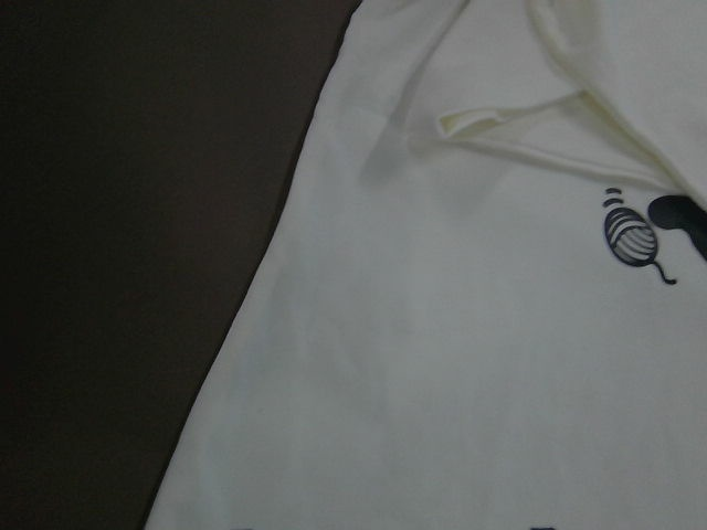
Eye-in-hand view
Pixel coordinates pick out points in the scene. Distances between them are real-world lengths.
**dist pixel [190, 467] to pixel [81, 289]?**
approximately 74 mm

**how far away is pixel [288, 115] from pixel [119, 264]**
approximately 87 mm

**Estimate depth: pixel [81, 289].**
approximately 183 mm

**Estimate the distance between the camera and pixel [294, 211].**
approximately 203 mm

**Quick one: pixel [190, 467] nearer the lens than pixel [331, 76]?**
yes

**Distance of pixel [12, 513] from the lens?**
approximately 170 mm

**If I drew a straight line from pixel [331, 76] to pixel [12, 513], how long would it be?**
approximately 198 mm

